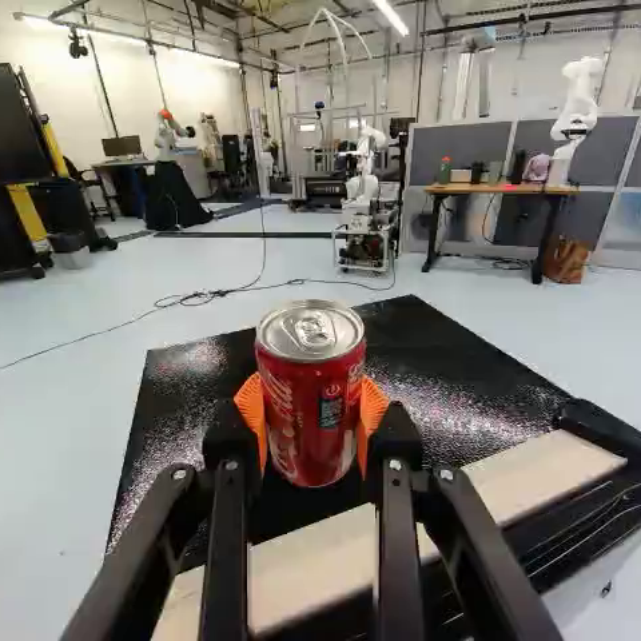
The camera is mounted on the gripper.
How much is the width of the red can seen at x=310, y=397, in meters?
Approx. 0.05 m
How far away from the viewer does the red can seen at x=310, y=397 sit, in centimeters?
Approx. 16 cm
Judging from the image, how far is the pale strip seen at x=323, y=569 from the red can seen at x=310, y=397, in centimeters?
Approx. 15 cm
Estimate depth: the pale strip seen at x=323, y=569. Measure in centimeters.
Approx. 23 cm
